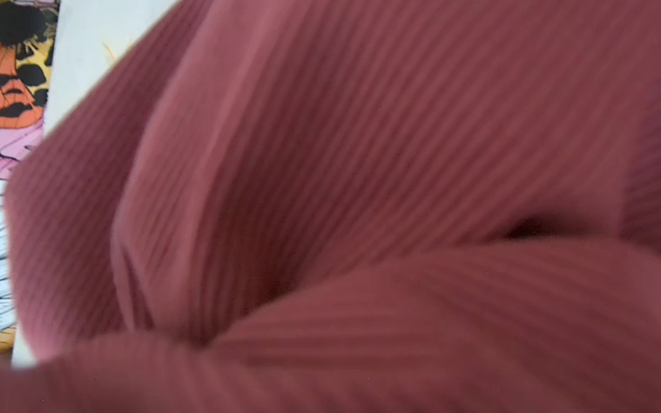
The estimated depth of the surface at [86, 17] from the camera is 17cm.
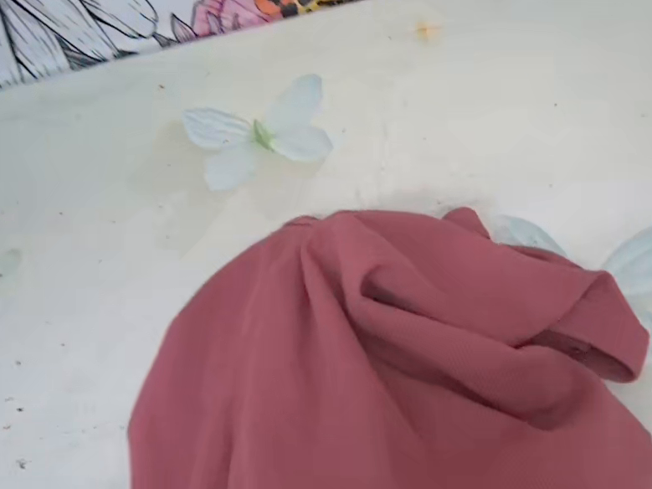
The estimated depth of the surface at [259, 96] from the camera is 43cm.
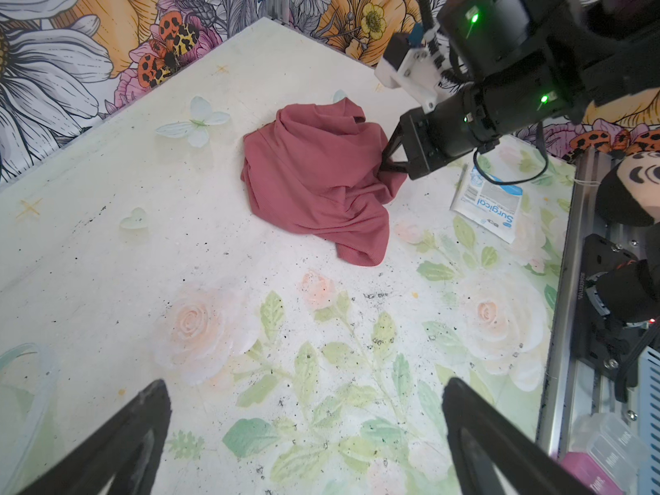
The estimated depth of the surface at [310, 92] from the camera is 52cm.
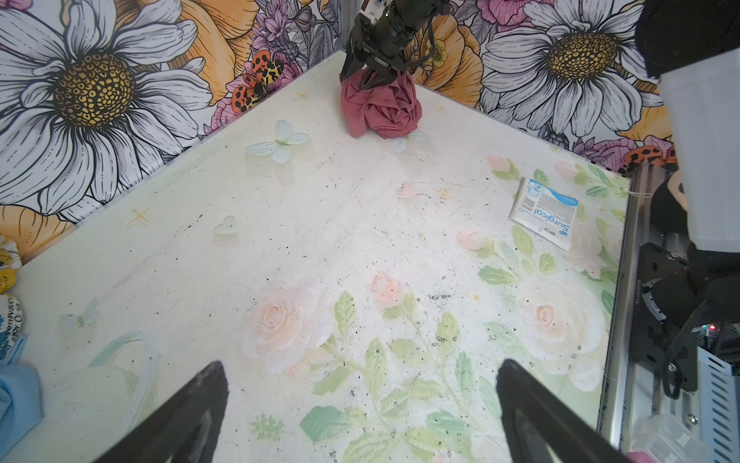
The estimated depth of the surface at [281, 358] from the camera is 34cm.
